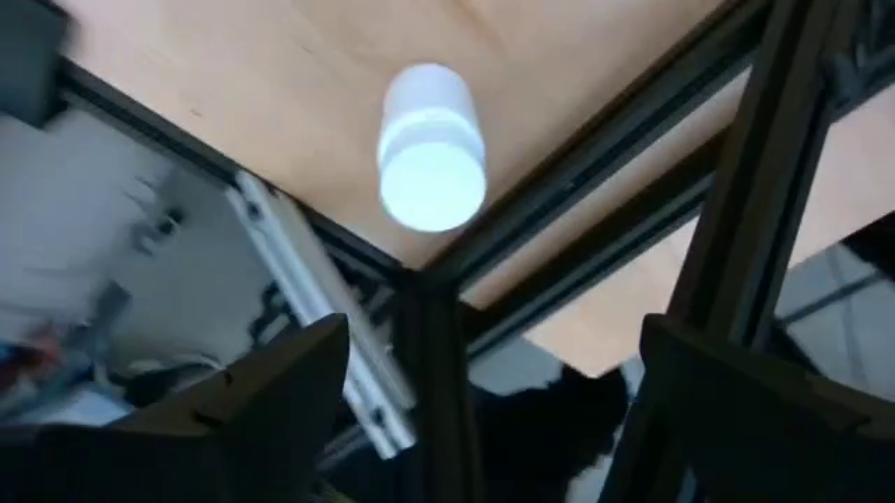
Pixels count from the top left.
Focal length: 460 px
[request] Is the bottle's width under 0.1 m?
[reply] yes
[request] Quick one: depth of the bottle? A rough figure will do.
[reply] 0.15 m
